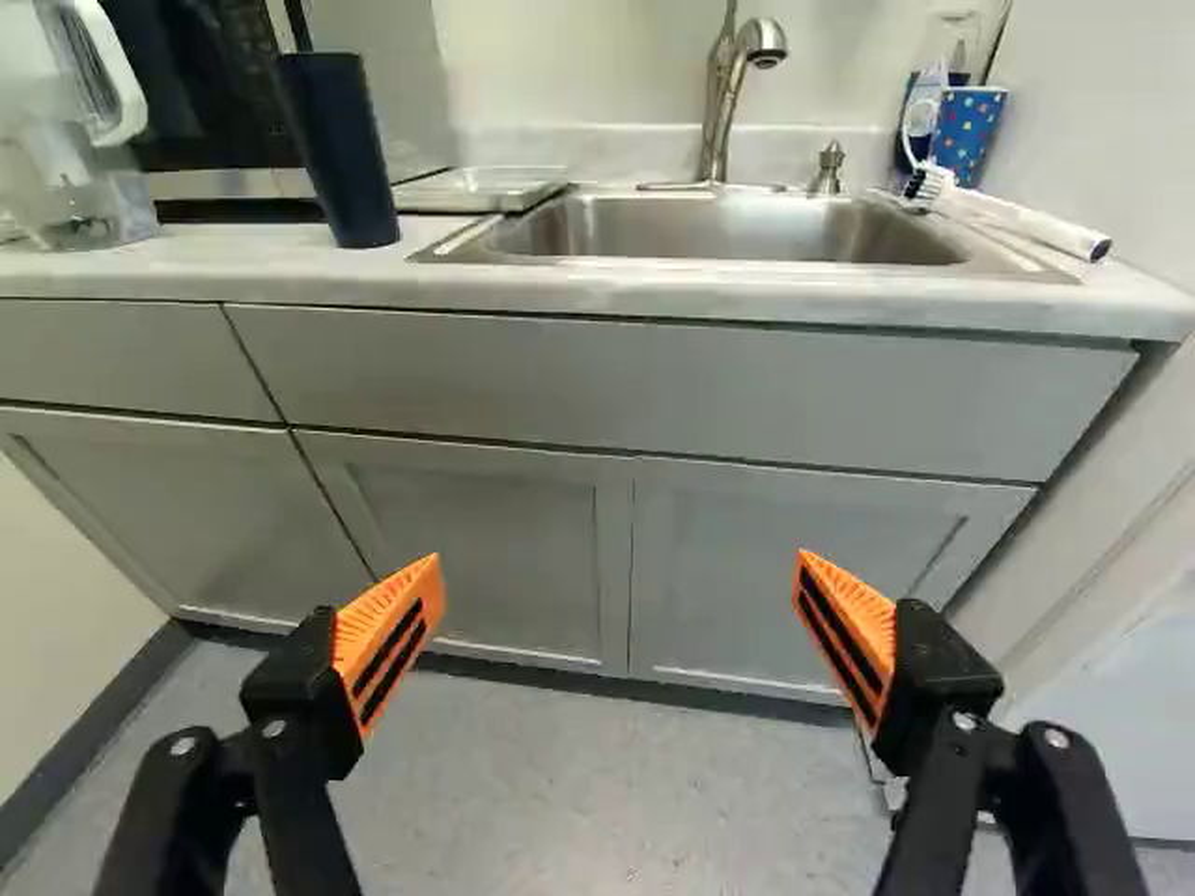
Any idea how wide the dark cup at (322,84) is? 2.8 in.
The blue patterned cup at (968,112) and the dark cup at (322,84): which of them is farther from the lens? The blue patterned cup.
